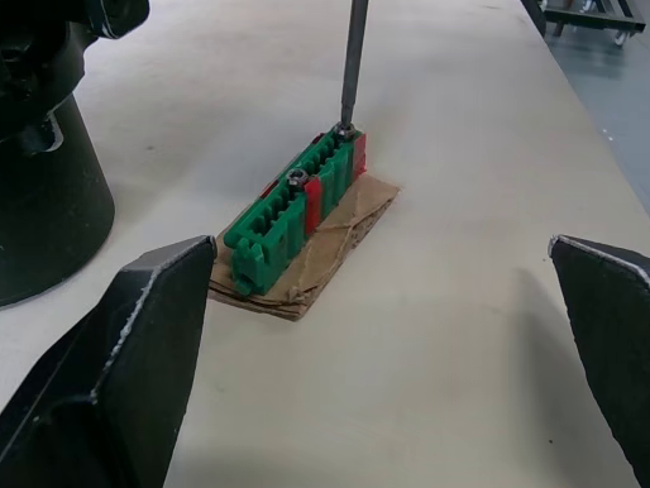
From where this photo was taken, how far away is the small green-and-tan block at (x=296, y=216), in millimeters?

Approximately 102mm.

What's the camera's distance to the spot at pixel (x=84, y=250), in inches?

Approximately 4.4in.

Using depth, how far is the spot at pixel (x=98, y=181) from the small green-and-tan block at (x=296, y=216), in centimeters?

Approximately 4.8cm.

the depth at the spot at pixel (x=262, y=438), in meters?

Approximately 0.085m.

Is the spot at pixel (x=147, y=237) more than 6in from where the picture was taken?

Nope.

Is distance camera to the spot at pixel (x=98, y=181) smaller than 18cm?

Yep.

